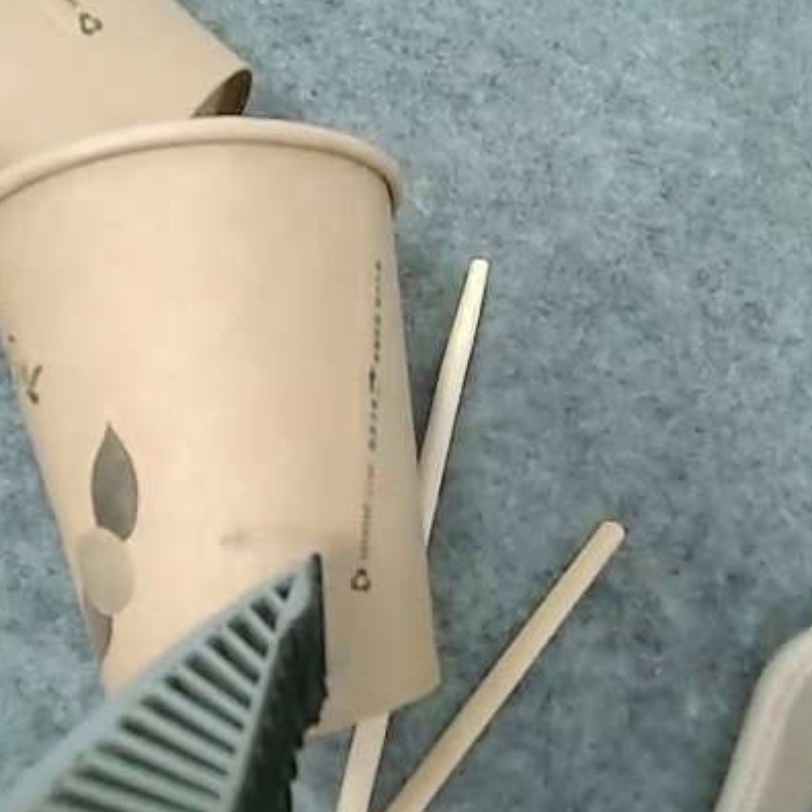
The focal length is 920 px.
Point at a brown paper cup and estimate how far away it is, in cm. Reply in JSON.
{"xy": [189, 277], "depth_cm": 13.1}
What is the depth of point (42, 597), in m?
0.178
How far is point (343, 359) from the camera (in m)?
0.140
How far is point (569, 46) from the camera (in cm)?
24.1
